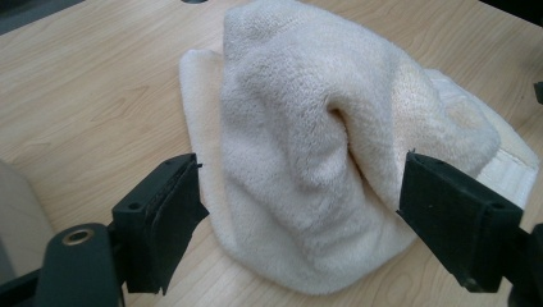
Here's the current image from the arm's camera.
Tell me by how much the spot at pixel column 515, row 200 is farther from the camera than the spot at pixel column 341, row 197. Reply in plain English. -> by 6.1 cm
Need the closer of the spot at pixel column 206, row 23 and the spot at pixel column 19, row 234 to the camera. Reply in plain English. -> The spot at pixel column 19, row 234 is nearer.
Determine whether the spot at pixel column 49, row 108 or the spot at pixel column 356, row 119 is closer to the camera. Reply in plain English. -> Looks like the spot at pixel column 356, row 119.
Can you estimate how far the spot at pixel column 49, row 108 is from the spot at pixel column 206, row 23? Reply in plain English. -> Roughly 18.7 cm.
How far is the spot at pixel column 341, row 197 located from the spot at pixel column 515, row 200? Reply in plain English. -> It comes to 16.2 cm.
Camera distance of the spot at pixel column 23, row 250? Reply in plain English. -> The depth is 13.7 cm.
